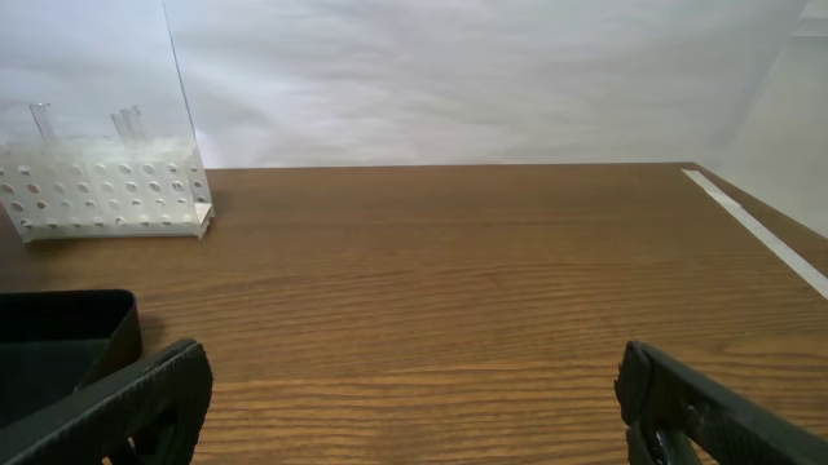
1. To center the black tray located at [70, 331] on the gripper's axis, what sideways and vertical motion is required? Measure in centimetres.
In the gripper's frame, pointing the fingers straight at the black tray located at [70, 331] calls for a shift of 27 centimetres to the left and 15 centimetres down.
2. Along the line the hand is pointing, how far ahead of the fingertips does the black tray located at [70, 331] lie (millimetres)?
The approach-axis offset between the TCP and the black tray located at [70, 331] is 174 millimetres.
